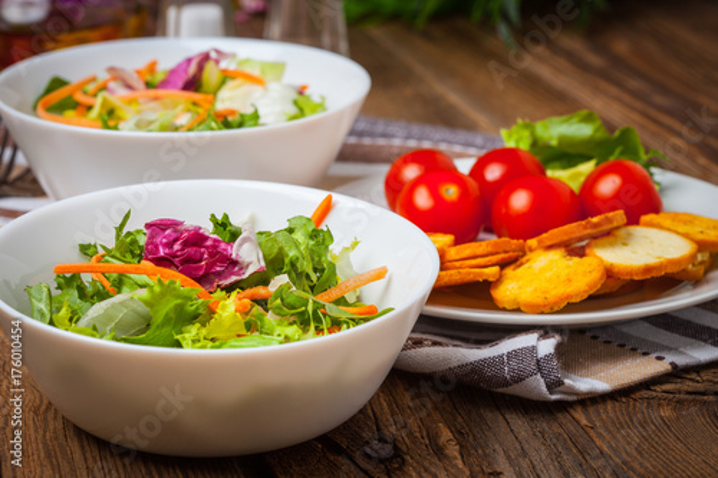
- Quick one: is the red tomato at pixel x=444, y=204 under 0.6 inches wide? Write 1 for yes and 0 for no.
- 0
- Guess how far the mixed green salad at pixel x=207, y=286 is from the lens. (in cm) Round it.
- 50 centimetres
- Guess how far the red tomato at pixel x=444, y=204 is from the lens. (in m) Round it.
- 0.60 metres
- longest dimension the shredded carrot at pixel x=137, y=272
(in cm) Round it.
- 6 centimetres
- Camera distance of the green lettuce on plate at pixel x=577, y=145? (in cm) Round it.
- 68 centimetres
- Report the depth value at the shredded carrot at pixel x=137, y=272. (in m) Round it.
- 0.48 metres
